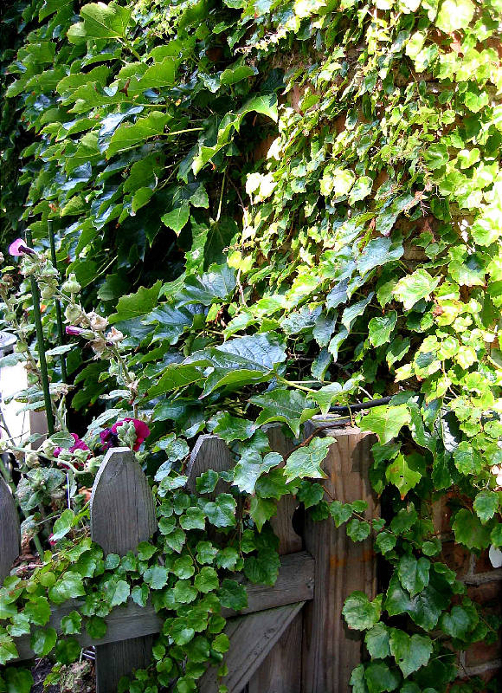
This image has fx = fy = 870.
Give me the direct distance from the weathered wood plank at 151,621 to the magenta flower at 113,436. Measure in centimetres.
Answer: 30.5 cm
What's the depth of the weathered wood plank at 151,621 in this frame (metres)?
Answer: 1.279 m
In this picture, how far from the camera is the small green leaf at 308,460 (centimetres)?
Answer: 124.6 cm
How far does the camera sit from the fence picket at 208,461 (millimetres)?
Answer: 1308 mm
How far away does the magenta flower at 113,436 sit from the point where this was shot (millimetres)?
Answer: 1423 mm
